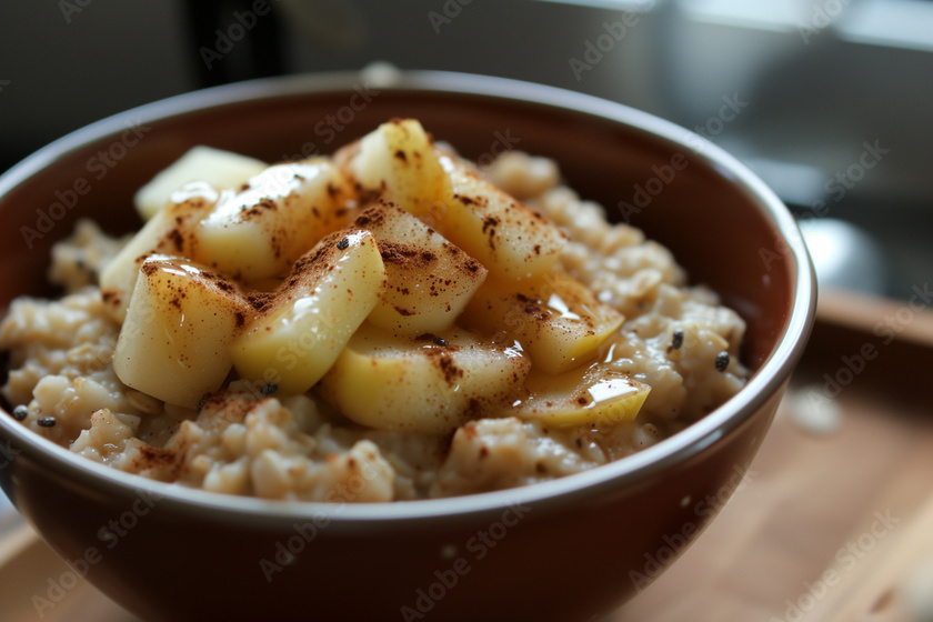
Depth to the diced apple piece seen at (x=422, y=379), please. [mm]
about 232 millimeters
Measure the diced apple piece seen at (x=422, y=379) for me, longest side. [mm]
about 33 millimeters
